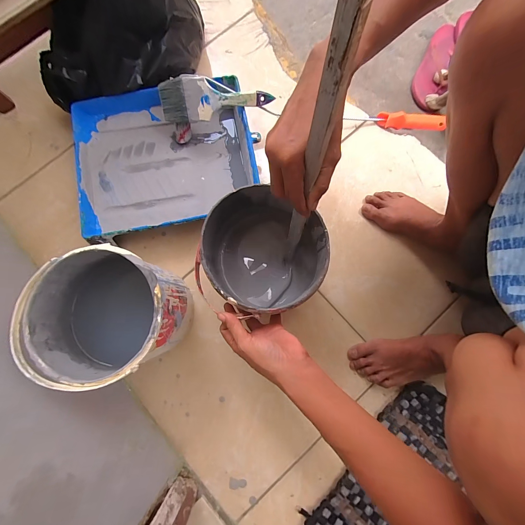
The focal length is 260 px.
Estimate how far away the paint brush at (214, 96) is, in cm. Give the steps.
Edge pixels: (162, 111), (274, 96)
True size across the line of sight ≈ 21.1 cm
Apparent size = √((274 - 162)² + (111 - 96)²) = 113 px
Distance from the camera = focal length × true size / apparent size = 260 × 21.1 / 113 = 48.5 cm
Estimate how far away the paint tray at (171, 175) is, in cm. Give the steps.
Edge pixels: (75, 170), (258, 170)
True size across the line of sight ≈ 37.3 cm
Apparent size = 258 - 75 = 183 px
Distance from the camera = focal length × true size / apparent size = 260 × 37.3 / 183 = 53.0 cm
